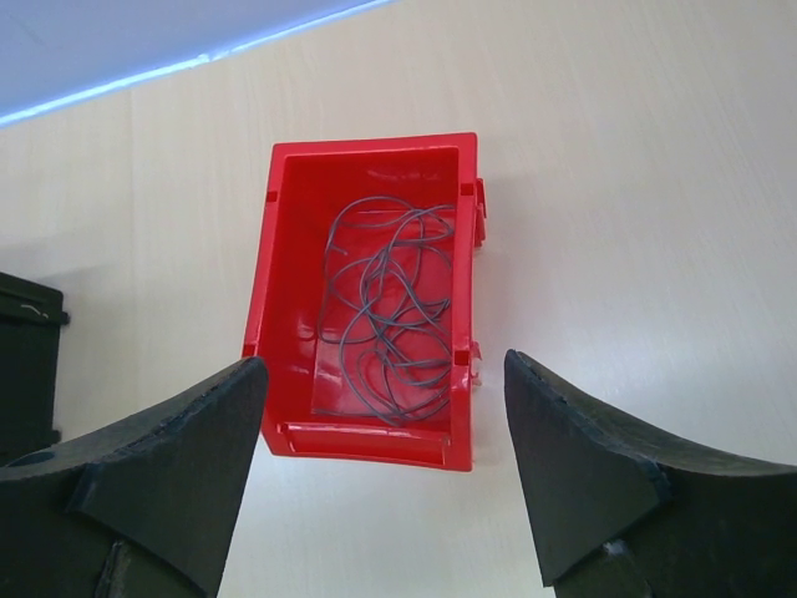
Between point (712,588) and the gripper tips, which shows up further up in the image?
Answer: the gripper tips
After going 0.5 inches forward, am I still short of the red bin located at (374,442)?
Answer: yes
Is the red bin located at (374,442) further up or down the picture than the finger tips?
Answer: down
